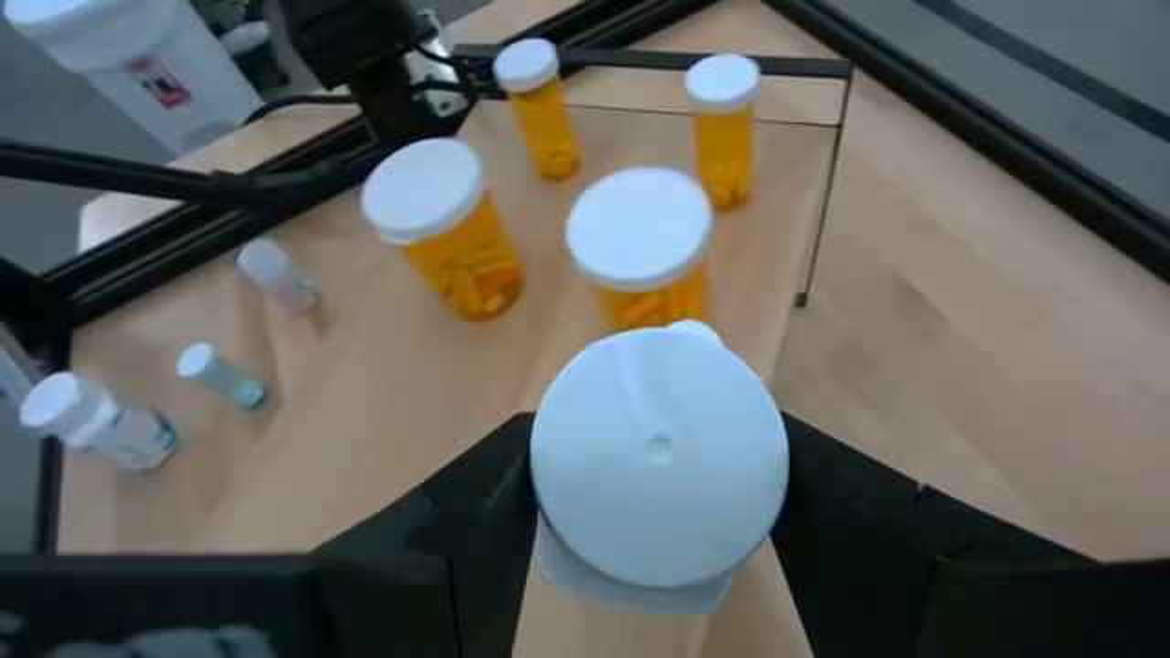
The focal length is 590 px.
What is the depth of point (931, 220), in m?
0.40
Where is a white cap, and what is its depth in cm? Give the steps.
Location: (640, 216)
Edges: (567, 230), (710, 230)
Apparent size = 710 - 567 = 143 px
Actual size ~ 4.4 cm
Distance from the camera = focal length * actual size / apparent size = 590 * 4.4 / 143 = 18.2 cm
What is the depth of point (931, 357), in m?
0.35
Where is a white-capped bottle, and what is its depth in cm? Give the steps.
Location: (70, 410)
Edges: (86, 452), (112, 398)
Apparent size = sqrt((112 - 86)**2 + (452 - 398)**2) = 60 px
Actual size ~ 3.9 cm
Distance from the camera = focal length * actual size / apparent size = 590 * 3.9 / 60 = 38.4 cm
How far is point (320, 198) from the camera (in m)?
0.55
